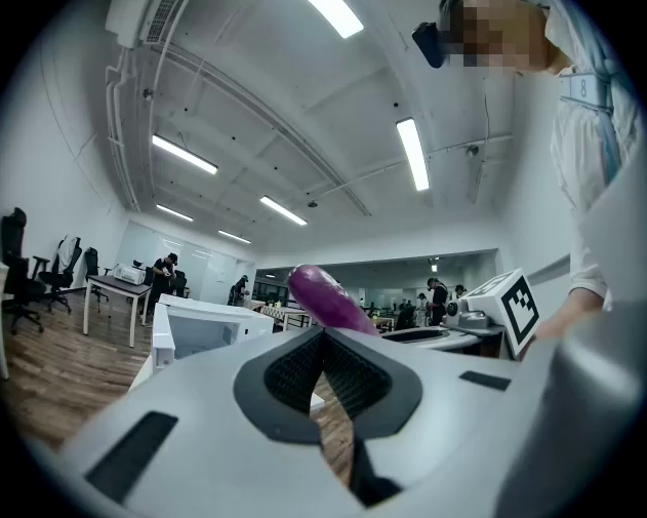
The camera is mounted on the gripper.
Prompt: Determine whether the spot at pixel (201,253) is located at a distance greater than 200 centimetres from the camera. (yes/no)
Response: Yes.

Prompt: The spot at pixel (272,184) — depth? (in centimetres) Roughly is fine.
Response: 344 centimetres.

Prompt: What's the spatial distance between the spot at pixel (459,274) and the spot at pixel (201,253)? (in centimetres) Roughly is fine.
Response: 934 centimetres.

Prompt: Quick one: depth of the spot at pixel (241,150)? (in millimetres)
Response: 2450 millimetres.

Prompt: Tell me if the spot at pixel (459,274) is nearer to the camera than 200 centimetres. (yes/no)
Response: No.

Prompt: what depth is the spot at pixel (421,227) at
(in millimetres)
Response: 3055 millimetres.

